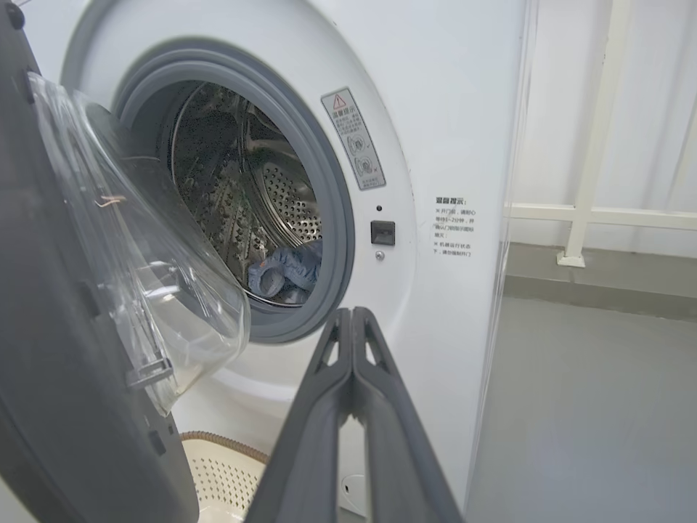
[request] What's the camera depth reading for the steel drum at pixel x=253, y=189?
[reply] About 25.6 inches
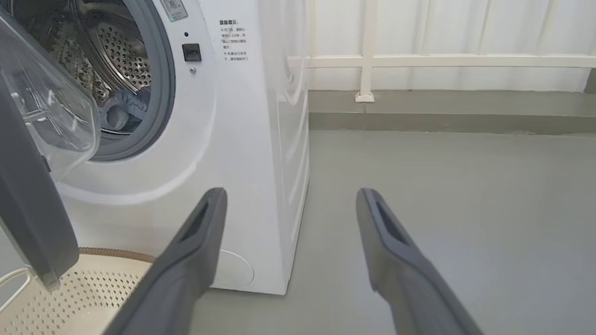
[request] What's the camera depth reading for the white railing at pixel x=488, y=62?
[reply] About 41.8 inches
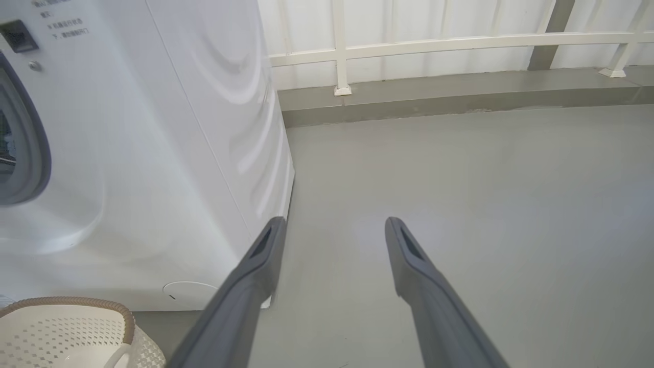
[request] What's the camera depth reading for the spot at x=286, y=116?
[reply] About 36.3 inches
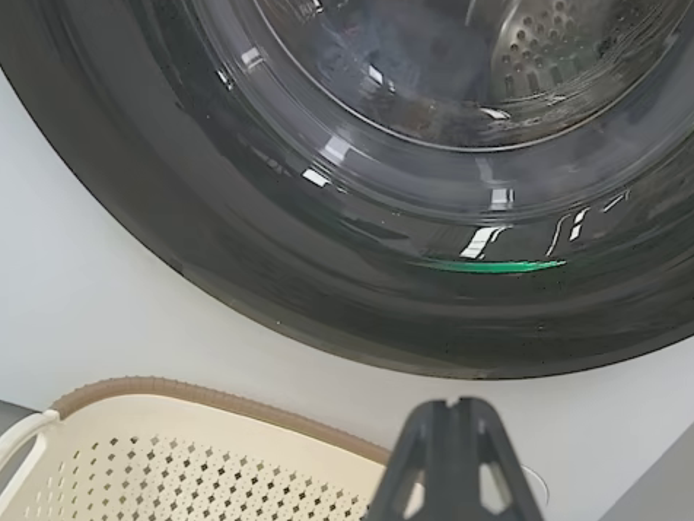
[request] What's the camera depth reading for the spot at x=26, y=494?
[reply] About 16.7 inches
